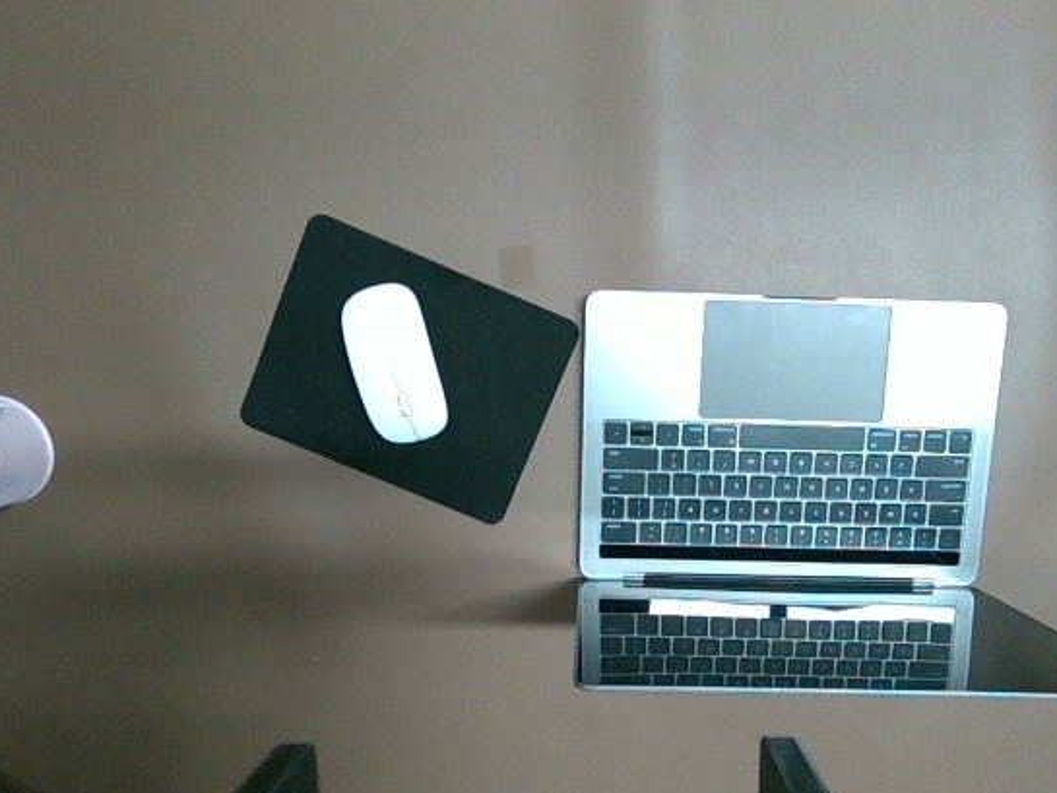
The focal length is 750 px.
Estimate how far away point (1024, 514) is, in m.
0.566
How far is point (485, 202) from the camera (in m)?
0.526
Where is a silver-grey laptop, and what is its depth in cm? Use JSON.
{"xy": [788, 450], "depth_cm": 55.0}
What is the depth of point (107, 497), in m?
0.556
